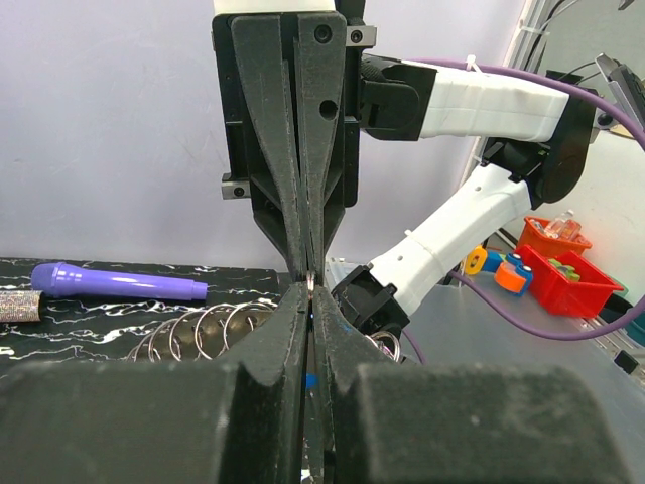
- How far is the spot at column 500, row 258 from where the picture was taken (cm)? Leave out the unit.
= 81.2
- Estimate the distance that separates the spot at column 166, row 40 and the spot at column 351, row 56. Use cm. Leave out the unit.
= 42.4
- How much distance separates the camera from the spot at column 136, row 109 (cm)? Leave out the unit.
= 56.1
